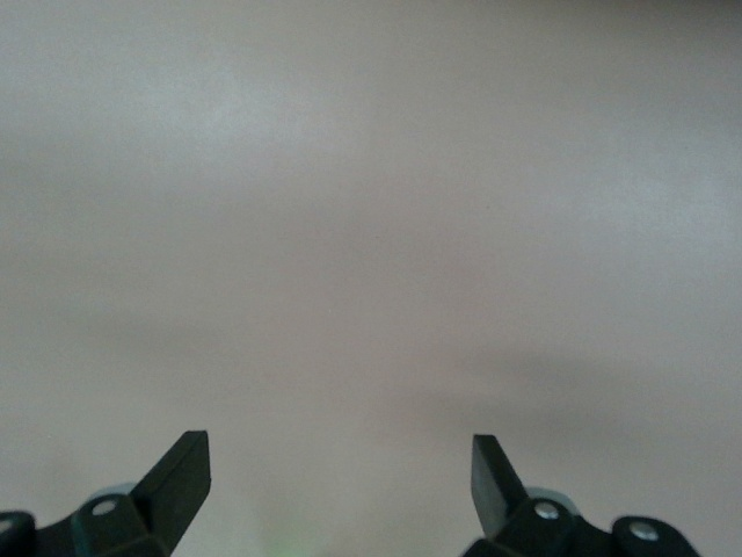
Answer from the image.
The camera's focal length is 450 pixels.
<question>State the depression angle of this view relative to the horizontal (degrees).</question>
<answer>80°</answer>
